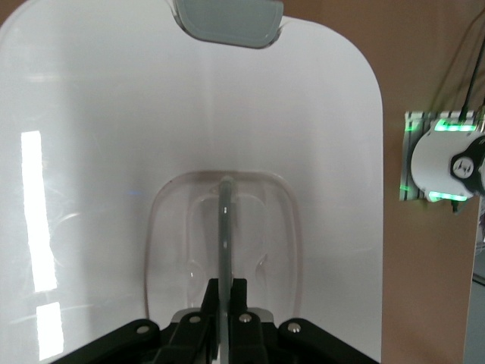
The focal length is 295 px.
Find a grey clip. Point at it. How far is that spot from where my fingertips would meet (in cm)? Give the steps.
Where the fingertips would meet: at (226, 296), depth: about 16.4 cm
Grey clip: at (228, 18), depth: about 18.1 cm
Ahead = object depth - fingertip depth = 18.1 - 16.4 = 1.7 cm
Right of the fingertips: about 0.0 cm
Down from the fingertips: about -16.6 cm
Distance = sqrt(ahead^2 + right^2 + down^2) = sqrt(1.7^2 + 0.0^2 + (-16.6)^2) = 16.7 cm
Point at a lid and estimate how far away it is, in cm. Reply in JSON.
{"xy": [114, 151], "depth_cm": 17.6}
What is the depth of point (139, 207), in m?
0.180
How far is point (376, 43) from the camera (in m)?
0.557
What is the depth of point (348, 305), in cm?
20.5
